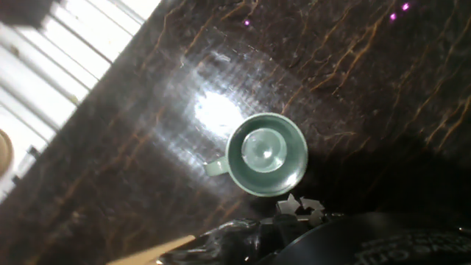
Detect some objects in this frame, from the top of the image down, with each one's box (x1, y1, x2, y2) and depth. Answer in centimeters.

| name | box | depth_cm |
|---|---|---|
| white dish rack | [0, 0, 160, 203] | 44.6 |
| green mug | [204, 113, 308, 197] | 42.9 |

